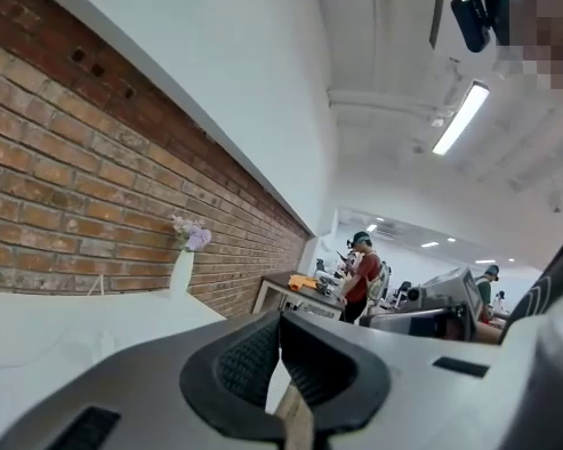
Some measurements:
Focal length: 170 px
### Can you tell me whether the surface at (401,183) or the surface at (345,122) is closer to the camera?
surface at (345,122)

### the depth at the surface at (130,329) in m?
0.34

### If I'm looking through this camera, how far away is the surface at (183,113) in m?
0.53

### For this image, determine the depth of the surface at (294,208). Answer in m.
1.55

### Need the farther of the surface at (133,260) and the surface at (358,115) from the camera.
surface at (358,115)

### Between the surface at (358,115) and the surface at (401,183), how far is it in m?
1.55

